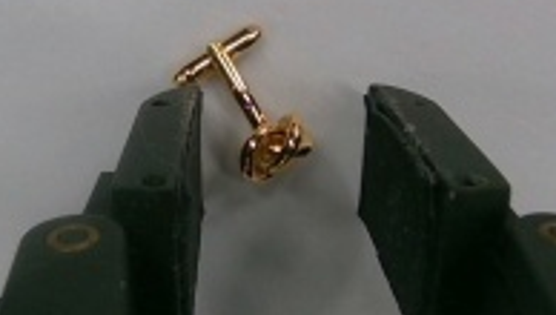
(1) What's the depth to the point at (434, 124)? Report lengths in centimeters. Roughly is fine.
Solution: 8 centimetres
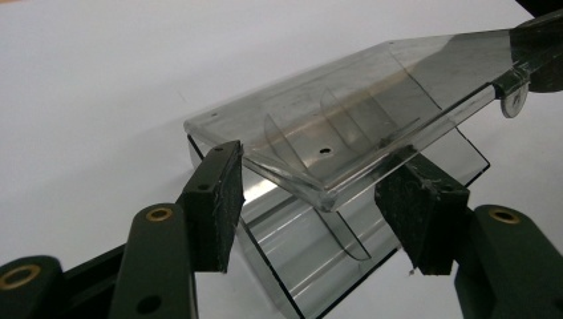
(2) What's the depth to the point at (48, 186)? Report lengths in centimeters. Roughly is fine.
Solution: 18 centimetres
